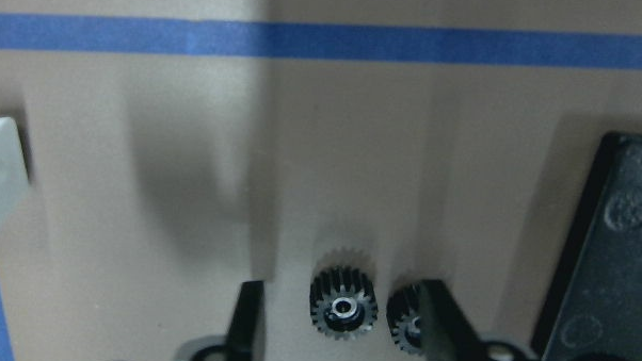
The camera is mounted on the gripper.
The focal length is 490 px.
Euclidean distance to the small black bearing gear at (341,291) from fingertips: 0.007 metres
